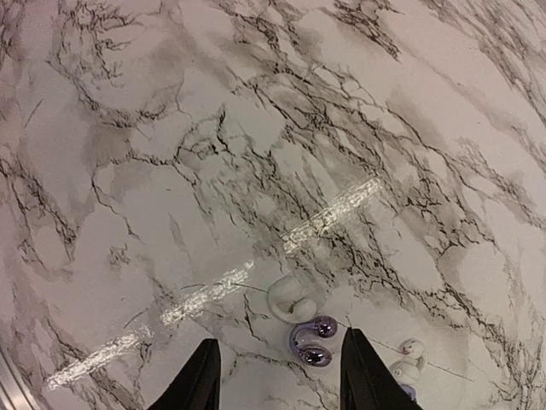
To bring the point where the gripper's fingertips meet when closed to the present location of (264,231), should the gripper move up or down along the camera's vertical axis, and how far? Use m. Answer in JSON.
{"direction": "up", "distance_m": 0.036}

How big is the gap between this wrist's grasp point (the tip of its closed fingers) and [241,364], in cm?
7.5

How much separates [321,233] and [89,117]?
0.179 m

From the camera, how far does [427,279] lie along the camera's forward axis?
0.161 m

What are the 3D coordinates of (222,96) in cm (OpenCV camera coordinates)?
(-2.8, -6.9, 18.1)

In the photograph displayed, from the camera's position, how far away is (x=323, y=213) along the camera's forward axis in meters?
0.168

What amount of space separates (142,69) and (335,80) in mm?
138

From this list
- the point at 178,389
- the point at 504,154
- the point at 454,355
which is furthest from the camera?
the point at 504,154

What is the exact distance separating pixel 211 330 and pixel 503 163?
238 mm

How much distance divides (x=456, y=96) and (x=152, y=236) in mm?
237

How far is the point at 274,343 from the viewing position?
15.6 centimetres

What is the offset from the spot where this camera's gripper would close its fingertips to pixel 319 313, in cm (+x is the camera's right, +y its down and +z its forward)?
(2.9, 1.1, 6.5)

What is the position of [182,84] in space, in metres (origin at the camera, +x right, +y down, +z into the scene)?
(-0.056, -0.080, 0.183)

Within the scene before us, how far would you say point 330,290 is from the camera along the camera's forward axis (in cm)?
16.1

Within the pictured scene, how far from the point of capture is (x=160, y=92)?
18.2cm

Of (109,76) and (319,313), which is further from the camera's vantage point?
(109,76)

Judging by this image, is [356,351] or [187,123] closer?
[356,351]

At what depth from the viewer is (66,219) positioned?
16.9 cm

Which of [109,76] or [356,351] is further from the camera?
[109,76]

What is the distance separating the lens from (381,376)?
65 millimetres

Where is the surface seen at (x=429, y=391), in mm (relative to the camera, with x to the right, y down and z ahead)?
(109, 126, 148)

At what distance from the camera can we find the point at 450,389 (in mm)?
147

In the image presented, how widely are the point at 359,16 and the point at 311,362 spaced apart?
0.247 metres

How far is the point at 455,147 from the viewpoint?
0.175 m

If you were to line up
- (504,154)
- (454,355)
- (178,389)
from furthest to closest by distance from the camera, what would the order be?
(504,154) > (454,355) > (178,389)

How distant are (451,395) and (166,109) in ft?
0.914

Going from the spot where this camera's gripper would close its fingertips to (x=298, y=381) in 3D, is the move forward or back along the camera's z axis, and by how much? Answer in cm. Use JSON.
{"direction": "forward", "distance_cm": 5.8}
